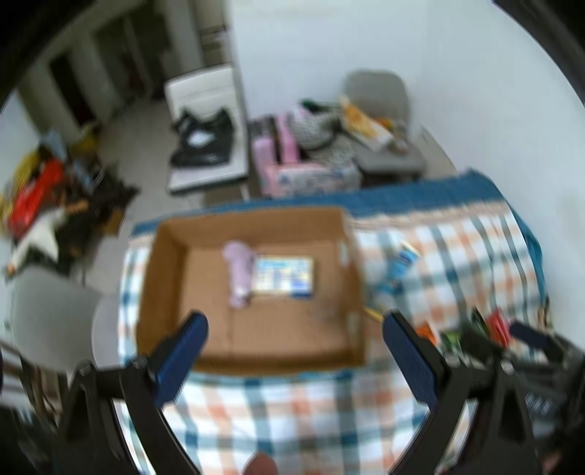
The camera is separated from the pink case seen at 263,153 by 106.8 centimeters.
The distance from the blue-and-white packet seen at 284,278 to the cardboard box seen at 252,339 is 12.6 centimeters.
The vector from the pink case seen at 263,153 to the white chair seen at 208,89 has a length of 50.8 centimeters.
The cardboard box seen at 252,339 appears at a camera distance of 37.0 centimeters.
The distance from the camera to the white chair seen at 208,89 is 91.8 centimeters.
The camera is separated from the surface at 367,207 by 50.5 centimeters.
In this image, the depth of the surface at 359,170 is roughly 110.8 centimeters.
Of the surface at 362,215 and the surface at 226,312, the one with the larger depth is the surface at 362,215.
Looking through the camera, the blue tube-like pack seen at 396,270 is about 40.9 centimeters away.
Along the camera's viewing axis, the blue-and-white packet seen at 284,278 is 37.4 centimeters out.
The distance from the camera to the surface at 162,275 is 36.6 centimeters.
